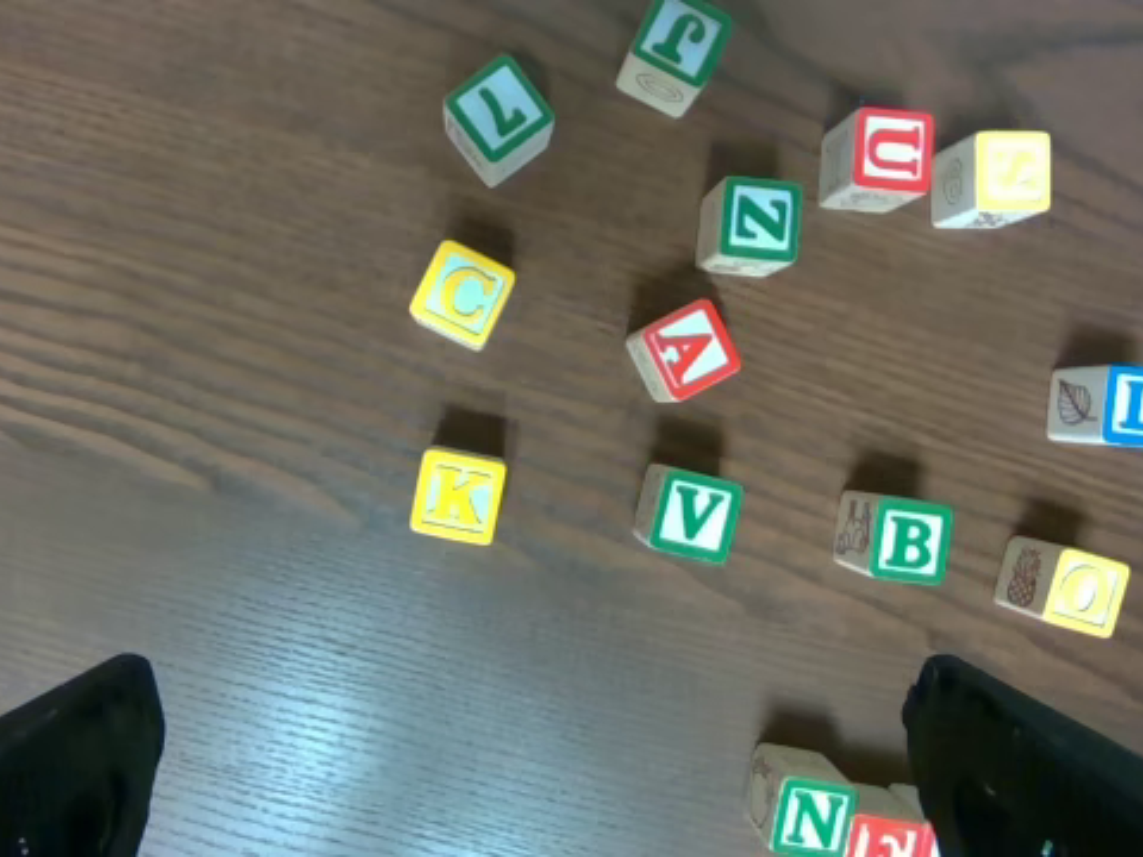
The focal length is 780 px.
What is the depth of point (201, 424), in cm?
30.0
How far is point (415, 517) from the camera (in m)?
0.277
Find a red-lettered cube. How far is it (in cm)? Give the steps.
Position in the image: (879, 144)
Opposite edges: (876, 108), (876, 210)
Size in the image = 210 - 108 = 102 px
True size ≈ 3.8 cm
Distance = focal length · true size / size in the image = 780 · 3.8 / 102 = 29.1 cm
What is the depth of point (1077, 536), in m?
0.327
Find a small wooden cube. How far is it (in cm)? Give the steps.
Position in the image: (498, 115)
Opposite edges: (460, 149), (537, 92)
Size in the image = √((537 - 460)² + (149 - 92)²) = 96 px
True size ≈ 3.4 cm
Distance = focal length · true size / size in the image = 780 · 3.4 / 96 = 27.6 cm
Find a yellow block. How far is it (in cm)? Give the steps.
Position in the image: (465, 284)
Opposite edges: (442, 334), (482, 256)
Size in the image = √((482 - 442)² + (334 - 256)²) = 88 px
True size ≈ 3.1 cm
Distance = focal length · true size / size in the image = 780 · 3.1 / 88 = 27.5 cm
